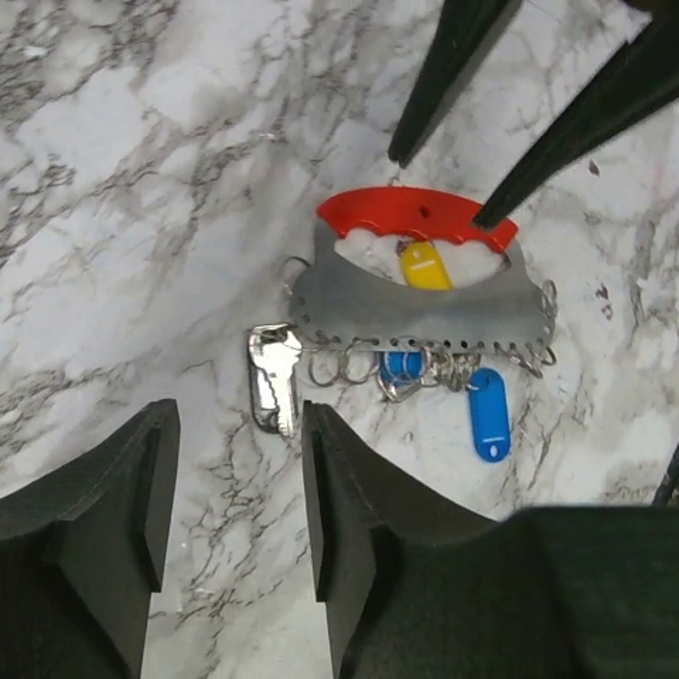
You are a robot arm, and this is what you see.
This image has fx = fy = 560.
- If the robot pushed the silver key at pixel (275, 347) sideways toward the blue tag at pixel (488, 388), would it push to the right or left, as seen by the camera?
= right
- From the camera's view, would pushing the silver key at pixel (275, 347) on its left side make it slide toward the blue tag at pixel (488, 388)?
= yes
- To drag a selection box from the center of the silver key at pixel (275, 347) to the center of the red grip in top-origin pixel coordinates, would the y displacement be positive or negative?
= negative
